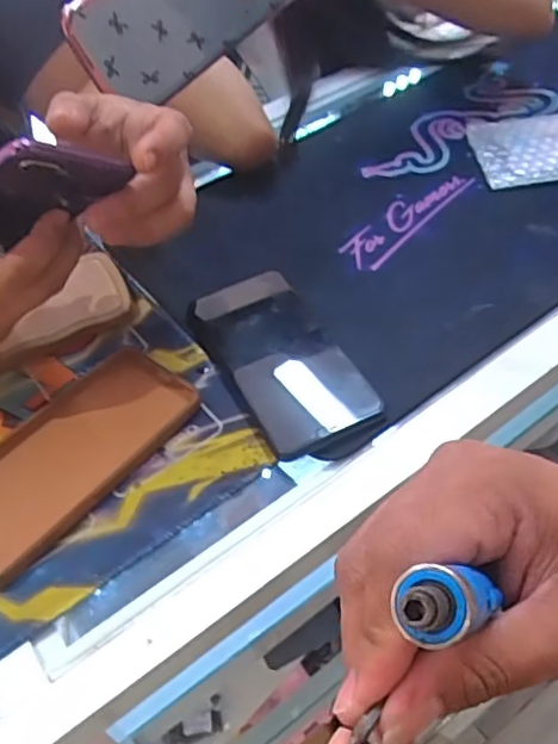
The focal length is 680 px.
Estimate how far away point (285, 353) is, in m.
0.431
